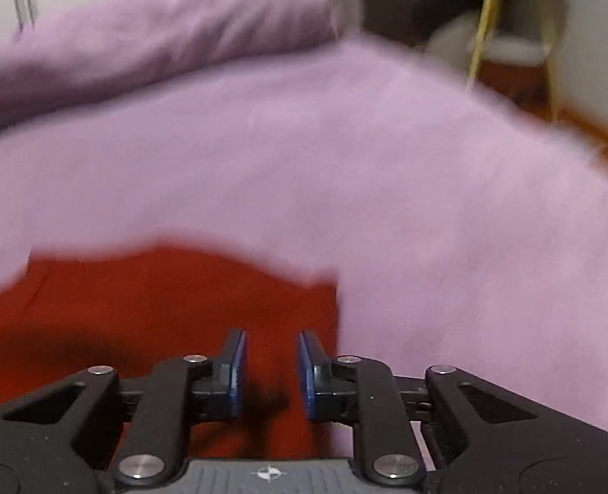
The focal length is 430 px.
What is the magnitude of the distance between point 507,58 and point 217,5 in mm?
1498

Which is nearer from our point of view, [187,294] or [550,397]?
[550,397]

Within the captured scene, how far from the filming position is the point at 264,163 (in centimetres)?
36.7

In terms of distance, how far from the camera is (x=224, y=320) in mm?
191

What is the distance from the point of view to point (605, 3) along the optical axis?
4.048 ft

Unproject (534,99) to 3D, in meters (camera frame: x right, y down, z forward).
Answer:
(1.133, -0.700, 1.809)

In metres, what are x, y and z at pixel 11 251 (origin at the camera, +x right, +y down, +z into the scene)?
(-0.239, 0.005, 0.299)

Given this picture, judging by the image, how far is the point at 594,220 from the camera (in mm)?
269

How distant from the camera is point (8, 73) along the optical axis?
53.2cm

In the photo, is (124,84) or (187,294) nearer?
(187,294)

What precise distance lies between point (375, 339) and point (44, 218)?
30.1 centimetres

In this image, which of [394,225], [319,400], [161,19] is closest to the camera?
[319,400]

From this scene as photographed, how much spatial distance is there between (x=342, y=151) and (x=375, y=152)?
28 millimetres

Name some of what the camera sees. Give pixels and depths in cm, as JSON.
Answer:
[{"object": "yellow-legged side table", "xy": [492, 4], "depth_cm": 154.6}, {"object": "sweater", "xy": [101, 338], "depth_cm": 18.7}]

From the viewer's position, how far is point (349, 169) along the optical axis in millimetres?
347

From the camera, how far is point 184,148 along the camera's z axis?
0.417 m

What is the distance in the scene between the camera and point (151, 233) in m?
0.302

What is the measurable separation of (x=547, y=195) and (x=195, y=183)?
286 millimetres
